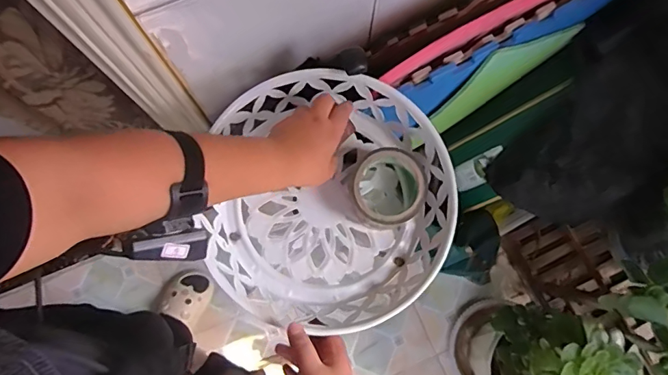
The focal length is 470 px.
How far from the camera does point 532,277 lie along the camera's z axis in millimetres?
1252

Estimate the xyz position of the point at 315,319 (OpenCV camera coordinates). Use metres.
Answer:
(-0.022, 0.156, 0.558)

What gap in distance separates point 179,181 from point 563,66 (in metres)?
0.733

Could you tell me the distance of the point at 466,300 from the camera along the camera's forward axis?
124.8 cm

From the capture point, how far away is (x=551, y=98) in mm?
854

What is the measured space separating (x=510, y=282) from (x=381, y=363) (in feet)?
1.319

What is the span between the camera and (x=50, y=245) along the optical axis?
341 mm

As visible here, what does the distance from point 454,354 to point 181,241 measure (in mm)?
1001

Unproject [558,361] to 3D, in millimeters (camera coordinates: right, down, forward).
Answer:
(374, 290, 786)

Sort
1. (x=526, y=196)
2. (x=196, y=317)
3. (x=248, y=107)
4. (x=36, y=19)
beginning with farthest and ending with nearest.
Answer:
1. (x=196, y=317)
2. (x=526, y=196)
3. (x=36, y=19)
4. (x=248, y=107)

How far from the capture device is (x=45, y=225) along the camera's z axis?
0.332 m

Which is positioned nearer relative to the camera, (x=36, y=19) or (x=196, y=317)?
(x=36, y=19)

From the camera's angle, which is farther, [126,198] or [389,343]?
[389,343]

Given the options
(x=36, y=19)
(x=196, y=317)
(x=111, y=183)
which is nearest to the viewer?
(x=111, y=183)

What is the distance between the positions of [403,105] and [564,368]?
0.515 m

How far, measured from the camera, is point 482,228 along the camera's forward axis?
1064 mm

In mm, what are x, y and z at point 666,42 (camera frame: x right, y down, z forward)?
(500, -218, 711)

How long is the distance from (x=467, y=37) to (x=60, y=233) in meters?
0.520

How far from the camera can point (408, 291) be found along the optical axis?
565 mm

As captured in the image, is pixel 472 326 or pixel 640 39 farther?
pixel 472 326

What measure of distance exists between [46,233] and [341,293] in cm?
35.8

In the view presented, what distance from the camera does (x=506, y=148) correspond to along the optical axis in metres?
0.932

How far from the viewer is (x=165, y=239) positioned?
0.415 metres
